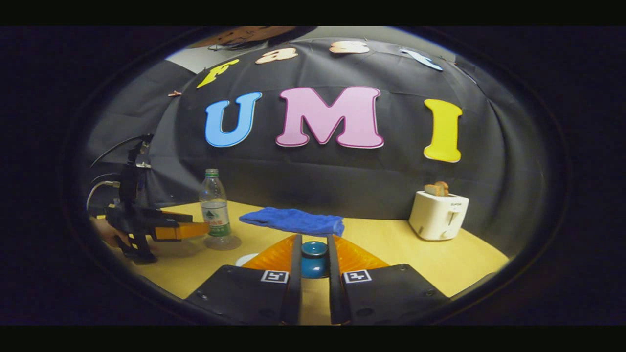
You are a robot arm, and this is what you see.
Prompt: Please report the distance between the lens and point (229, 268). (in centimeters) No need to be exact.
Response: around 6 cm

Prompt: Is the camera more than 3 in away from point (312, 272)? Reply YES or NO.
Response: YES

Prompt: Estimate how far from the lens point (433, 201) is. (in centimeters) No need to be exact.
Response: around 31 cm

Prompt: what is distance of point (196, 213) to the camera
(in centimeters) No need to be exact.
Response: around 46 cm

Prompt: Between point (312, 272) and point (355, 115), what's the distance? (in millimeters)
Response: around 506 mm

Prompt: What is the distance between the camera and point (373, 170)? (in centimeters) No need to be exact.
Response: around 48 cm

